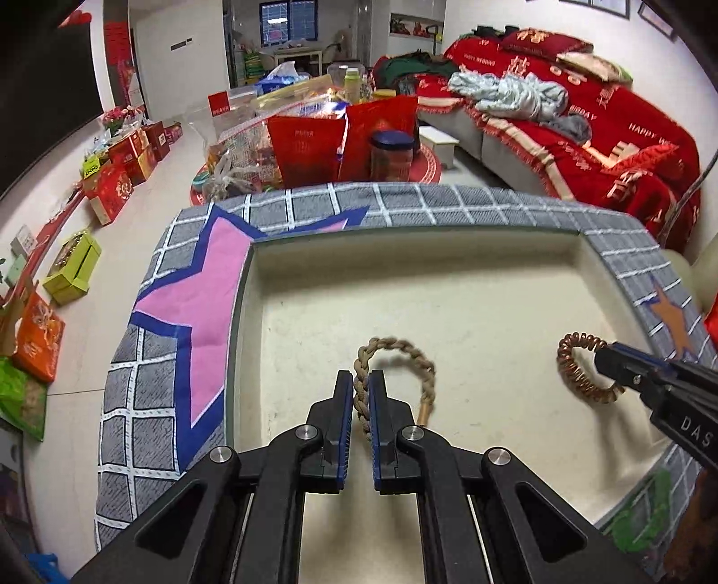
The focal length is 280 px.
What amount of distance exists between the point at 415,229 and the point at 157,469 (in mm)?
226

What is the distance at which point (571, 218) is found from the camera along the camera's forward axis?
27.4 cm

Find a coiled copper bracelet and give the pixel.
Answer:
(576, 371)

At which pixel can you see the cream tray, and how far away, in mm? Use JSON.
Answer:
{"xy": [449, 297], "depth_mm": 185}

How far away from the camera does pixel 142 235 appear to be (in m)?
1.11

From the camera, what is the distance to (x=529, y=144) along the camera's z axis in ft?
2.88

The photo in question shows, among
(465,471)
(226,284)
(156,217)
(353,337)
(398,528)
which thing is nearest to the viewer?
(465,471)

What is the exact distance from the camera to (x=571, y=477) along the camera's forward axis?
10.8 cm

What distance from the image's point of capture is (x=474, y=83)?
1.07 meters

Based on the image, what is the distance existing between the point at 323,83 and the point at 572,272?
2.735ft

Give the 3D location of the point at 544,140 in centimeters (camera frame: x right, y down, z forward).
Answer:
(78.2, -71.8, 83.5)

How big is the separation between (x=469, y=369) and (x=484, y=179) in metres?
1.61

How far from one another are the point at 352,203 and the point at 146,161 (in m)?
2.40

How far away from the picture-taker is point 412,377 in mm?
150

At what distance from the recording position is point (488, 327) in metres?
0.17

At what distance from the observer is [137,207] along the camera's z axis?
128.1 cm

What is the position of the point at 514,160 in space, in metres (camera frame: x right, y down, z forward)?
(0.695, -0.676, 1.000)

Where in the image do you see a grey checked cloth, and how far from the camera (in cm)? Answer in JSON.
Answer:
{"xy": [404, 202], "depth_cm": 25.6}

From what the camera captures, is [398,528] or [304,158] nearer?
[398,528]

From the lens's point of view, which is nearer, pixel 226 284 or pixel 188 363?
pixel 188 363

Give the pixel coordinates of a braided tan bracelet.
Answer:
(400, 360)
